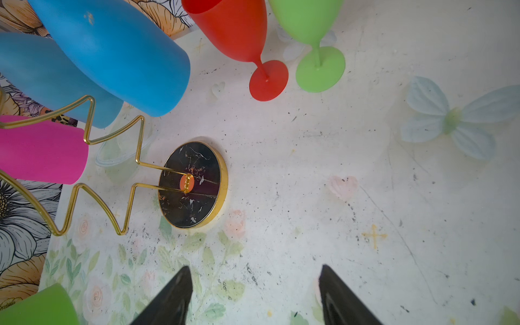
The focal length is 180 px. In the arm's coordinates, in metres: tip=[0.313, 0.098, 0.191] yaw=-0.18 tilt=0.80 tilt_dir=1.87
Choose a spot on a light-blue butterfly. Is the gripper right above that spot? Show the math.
Light-blue butterfly: pixel (463, 132)
Going straight down, the gripper lands at: (309, 238)
Offset right in the image ≈ 0.179 m
Offset up in the image ≈ 0.116 m
Image right, in the arm's axes = (cos(yaw), sin(yaw)) = (cos(-0.18), sin(-0.18)) = (0.984, -0.179)
Image up, in the arm's axes = (-sin(yaw), cos(yaw)) = (0.179, 0.984)
Move = offset right × image right + offset up × image up = 0.179 × (0.984, -0.179) + 0.116 × (0.179, 0.984) = (0.197, 0.082) m
Goal = tip + move = (0.313, 0.098) + (0.197, 0.082) = (0.510, 0.180) m
Distance to move = √(0.197² + 0.082²) = 0.213 m
Lined up (within 0.02 m)? 0.213 ≥ 0.02, so no
